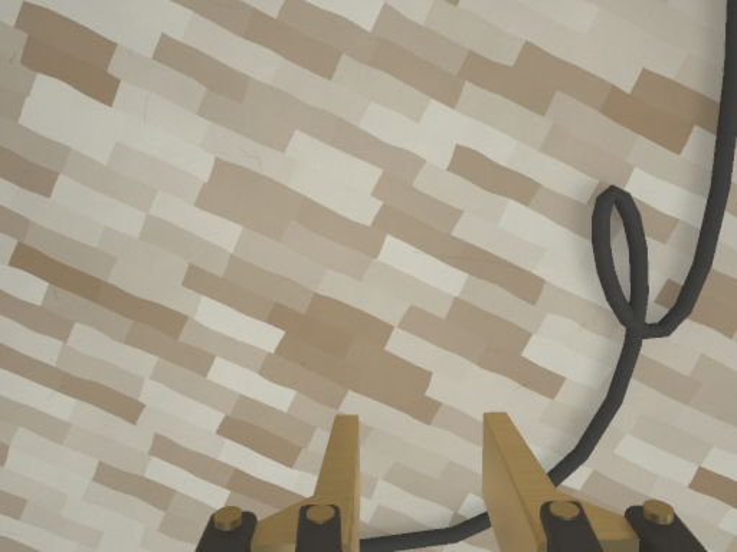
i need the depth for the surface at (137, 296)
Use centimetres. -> ~22.5 cm.
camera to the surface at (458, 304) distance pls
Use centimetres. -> ~22.5 cm.
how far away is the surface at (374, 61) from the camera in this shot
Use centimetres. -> ~20.6 cm.
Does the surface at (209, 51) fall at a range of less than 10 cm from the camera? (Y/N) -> N.
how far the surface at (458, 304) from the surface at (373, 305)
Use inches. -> ~1.3 in.
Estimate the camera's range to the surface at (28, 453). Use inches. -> ~9.4 in.
